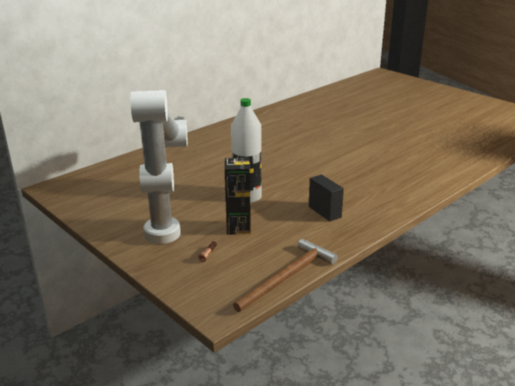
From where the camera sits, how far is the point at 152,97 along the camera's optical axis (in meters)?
1.434

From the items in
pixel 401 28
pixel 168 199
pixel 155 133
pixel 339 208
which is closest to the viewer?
pixel 155 133

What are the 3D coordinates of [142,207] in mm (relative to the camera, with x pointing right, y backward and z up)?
(-341, -1796, -44)

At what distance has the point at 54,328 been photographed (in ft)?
7.189

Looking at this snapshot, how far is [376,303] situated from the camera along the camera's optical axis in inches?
92.75

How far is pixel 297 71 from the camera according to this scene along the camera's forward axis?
2.604m

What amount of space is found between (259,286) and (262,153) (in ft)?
2.612

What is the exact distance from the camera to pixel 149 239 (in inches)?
63.92

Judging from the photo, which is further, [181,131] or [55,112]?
[55,112]

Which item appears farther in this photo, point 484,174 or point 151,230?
point 484,174

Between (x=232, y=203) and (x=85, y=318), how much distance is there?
0.986 metres

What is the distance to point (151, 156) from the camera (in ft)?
4.954

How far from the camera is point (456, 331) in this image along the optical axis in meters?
2.212

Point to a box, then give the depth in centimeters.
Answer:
(326, 197), 170.0 centimeters

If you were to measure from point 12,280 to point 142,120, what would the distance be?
1394 millimetres

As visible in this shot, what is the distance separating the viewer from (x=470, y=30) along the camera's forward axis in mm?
4475

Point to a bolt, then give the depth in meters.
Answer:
(207, 252), 1.557 meters

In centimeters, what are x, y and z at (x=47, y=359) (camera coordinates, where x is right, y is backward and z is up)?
(-73.0, -210.1, -58.2)

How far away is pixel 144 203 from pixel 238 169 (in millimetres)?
396
